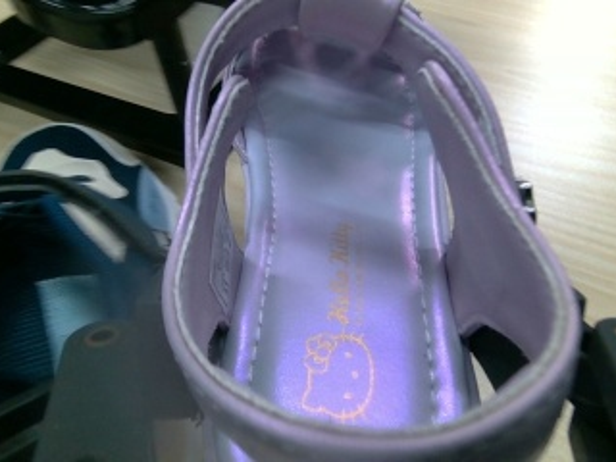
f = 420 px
**Question:** Estimate, in the real 3D scene, the distance from pixel (89, 158) to pixel (597, 89).
a. 315.1 cm
b. 32.5 cm
c. 147.7 cm
d. 69.3 cm
**Answer:** b. 32.5 cm

**Question:** What distance separates pixel (597, 89) from the camera?
a. 19.0 cm
b. 44.1 cm
c. 12.5 cm
d. 28.9 cm
**Answer:** d. 28.9 cm

**Question:** How far off is pixel (89, 158) from whoever took this picture?
a. 30.5 cm
b. 20.1 cm
c. 46.5 cm
**Answer:** b. 20.1 cm

**Question:** Of pixel (49, 20) and pixel (580, 31), which lies nearer to the camera?
a. pixel (580, 31)
b. pixel (49, 20)
**Answer:** b. pixel (49, 20)

